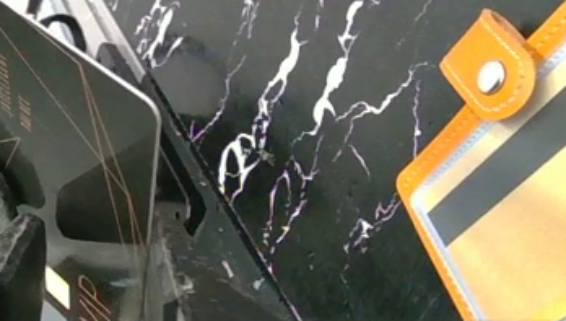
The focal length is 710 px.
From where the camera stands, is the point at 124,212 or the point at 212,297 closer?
the point at 212,297

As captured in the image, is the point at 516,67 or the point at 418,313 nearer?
the point at 516,67

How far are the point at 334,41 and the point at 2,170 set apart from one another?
18.4 cm

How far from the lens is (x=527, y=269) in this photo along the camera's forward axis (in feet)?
0.70

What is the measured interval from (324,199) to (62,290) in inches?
6.25

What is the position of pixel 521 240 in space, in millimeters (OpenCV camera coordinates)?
(64, 22, 215)

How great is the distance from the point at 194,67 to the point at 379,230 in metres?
0.17

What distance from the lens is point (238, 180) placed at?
35.2 cm

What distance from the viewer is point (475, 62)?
0.22 metres

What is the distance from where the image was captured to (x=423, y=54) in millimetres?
261

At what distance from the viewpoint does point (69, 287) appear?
0.496ft

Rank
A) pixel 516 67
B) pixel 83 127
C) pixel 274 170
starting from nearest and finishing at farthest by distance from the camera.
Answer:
pixel 83 127 → pixel 516 67 → pixel 274 170

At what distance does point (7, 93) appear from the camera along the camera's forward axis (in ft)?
0.41

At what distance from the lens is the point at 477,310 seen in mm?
226

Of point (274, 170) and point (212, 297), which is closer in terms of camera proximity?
point (212, 297)

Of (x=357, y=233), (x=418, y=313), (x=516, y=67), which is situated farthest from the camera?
(x=357, y=233)

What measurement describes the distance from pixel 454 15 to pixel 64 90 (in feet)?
0.56

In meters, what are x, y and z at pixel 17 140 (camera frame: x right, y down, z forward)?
(-0.052, -0.004, 0.131)

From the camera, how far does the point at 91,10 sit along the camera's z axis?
0.55 meters

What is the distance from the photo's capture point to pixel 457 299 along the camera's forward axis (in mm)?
232

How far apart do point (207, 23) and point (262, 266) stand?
140mm

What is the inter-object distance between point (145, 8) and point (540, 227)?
323mm

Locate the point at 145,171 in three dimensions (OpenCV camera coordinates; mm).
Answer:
(-22, 2, 112)
